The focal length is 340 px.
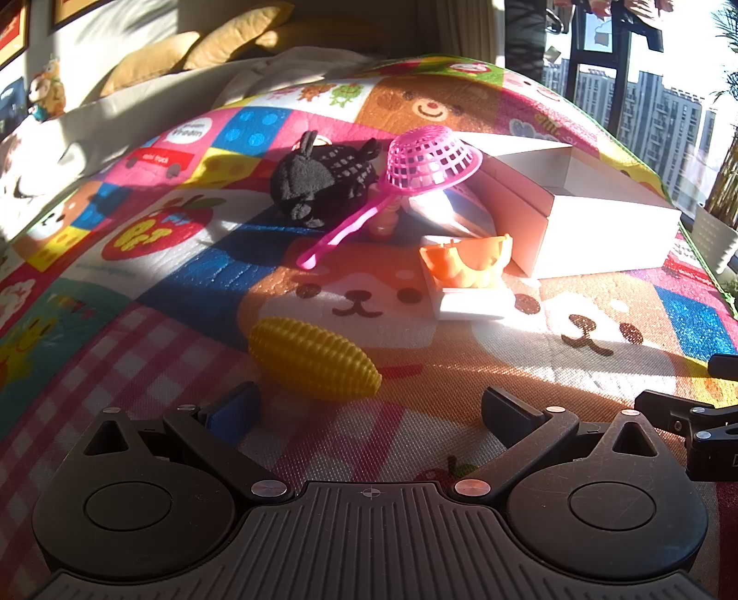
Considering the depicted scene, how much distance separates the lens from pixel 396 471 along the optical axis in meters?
0.128

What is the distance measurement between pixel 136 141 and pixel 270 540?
1359 mm

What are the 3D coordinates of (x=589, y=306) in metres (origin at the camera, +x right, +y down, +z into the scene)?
(0.161, 0.001, 0.217)

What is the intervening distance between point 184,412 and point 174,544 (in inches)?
2.09

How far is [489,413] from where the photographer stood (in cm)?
13.2

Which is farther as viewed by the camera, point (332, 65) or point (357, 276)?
point (332, 65)

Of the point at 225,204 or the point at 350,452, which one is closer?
the point at 350,452

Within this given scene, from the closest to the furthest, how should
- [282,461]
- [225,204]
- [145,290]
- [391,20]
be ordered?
[282,461], [145,290], [225,204], [391,20]

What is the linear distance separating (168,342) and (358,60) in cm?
93.6

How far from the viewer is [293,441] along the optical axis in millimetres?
136

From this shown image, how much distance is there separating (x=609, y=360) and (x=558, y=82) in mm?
3653

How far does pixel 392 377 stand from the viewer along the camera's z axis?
168mm

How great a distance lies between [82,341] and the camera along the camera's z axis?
166 millimetres

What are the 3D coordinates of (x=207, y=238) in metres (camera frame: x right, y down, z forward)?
(-0.141, -0.058, 0.274)

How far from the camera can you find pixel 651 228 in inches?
9.27

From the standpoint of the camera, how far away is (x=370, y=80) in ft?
1.578

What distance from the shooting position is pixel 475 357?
0.180m

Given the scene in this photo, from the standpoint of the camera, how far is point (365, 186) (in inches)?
9.83

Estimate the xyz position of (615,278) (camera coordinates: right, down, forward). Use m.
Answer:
(0.218, -0.024, 0.250)

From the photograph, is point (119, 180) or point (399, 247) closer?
point (399, 247)

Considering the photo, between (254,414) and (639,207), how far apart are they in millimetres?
324

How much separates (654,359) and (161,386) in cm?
30.0

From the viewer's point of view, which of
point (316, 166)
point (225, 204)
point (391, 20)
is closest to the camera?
point (316, 166)
